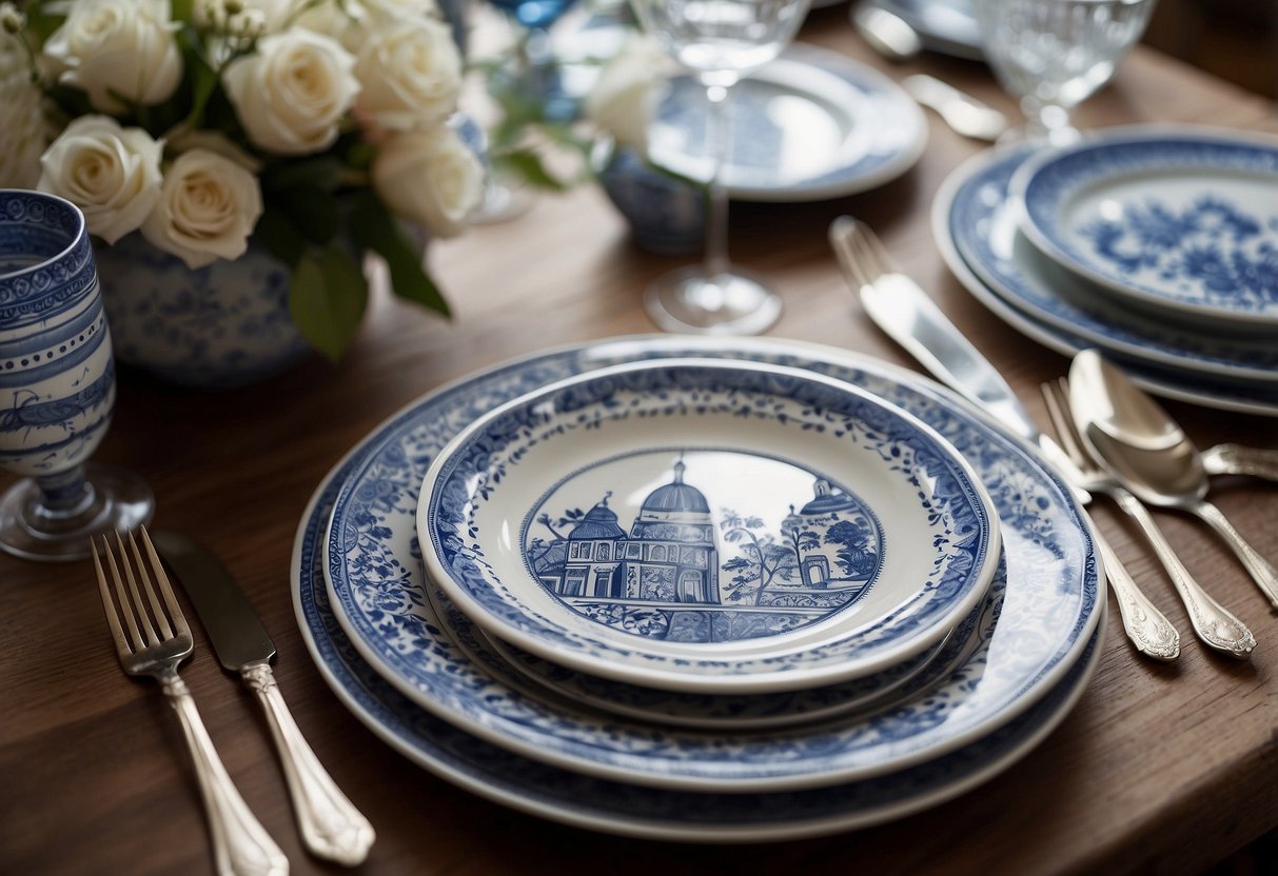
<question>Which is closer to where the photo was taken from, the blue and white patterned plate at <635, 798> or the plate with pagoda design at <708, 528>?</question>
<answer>blue and white patterned plate</answer>
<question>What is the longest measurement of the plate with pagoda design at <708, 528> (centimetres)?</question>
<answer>20.7</answer>
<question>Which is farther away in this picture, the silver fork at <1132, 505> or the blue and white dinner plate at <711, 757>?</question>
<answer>silver fork</answer>
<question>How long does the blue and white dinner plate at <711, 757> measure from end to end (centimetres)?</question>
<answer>25.3</answer>
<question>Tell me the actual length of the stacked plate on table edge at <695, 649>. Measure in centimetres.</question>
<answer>27.4</answer>
